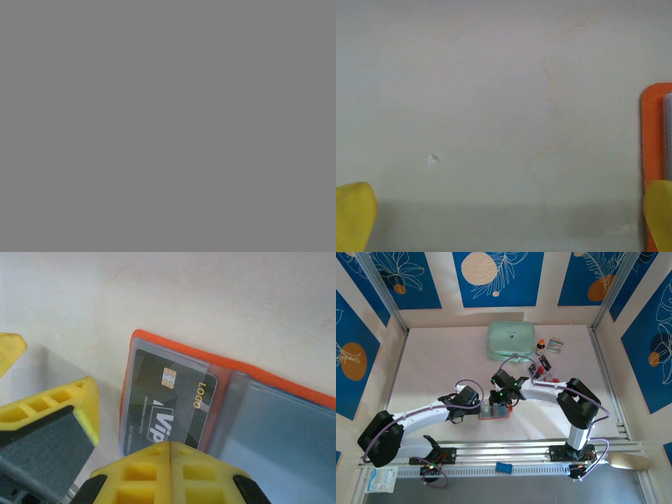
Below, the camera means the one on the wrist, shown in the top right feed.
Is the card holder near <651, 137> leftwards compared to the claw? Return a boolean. False
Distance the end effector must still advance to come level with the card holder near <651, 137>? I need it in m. Approximately 0.025 m
